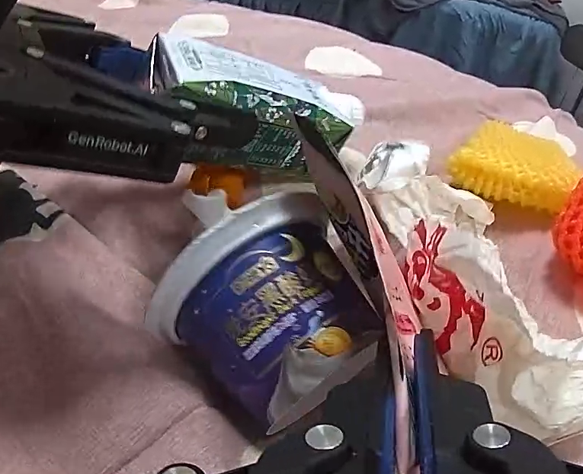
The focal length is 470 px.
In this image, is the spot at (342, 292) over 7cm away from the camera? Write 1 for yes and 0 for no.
1
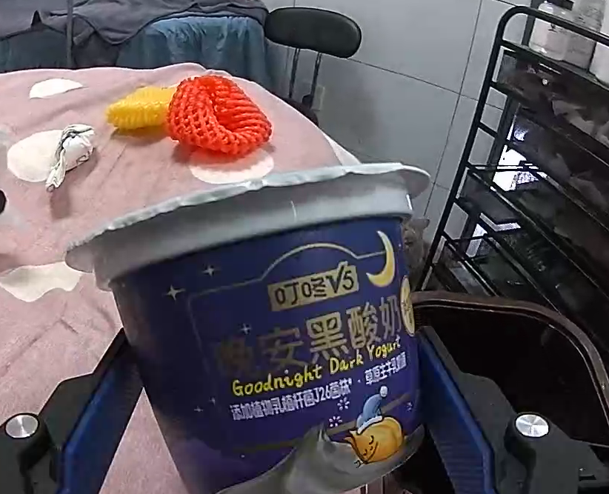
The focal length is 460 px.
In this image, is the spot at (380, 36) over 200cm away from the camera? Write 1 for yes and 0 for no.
0
